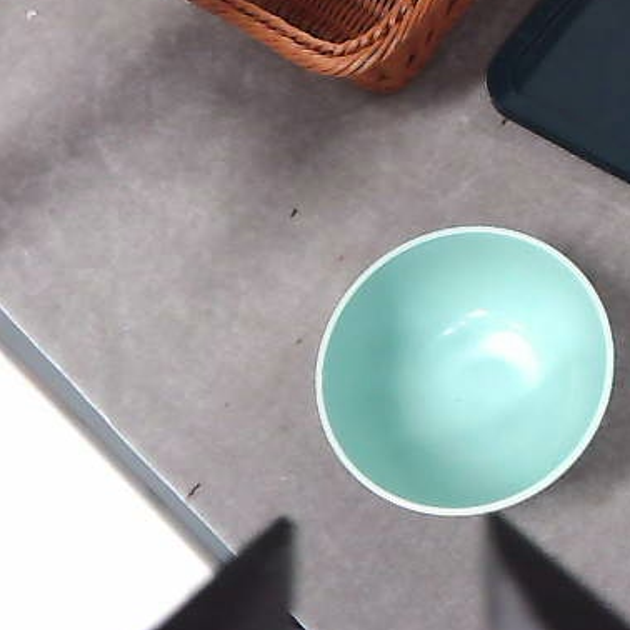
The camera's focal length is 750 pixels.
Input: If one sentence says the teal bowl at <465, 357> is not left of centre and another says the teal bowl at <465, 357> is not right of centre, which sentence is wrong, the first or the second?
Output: the second
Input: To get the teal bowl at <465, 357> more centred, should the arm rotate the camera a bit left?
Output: no
